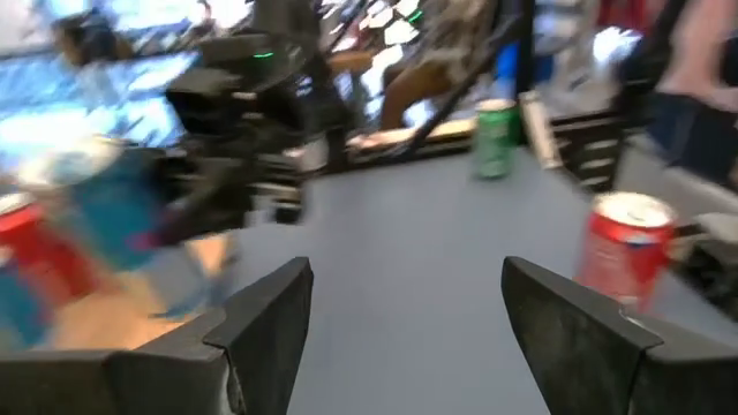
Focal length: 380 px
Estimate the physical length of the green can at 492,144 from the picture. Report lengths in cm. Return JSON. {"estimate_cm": 12.8}
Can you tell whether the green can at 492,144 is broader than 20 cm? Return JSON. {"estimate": false}
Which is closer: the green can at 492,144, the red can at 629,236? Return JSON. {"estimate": "red can"}
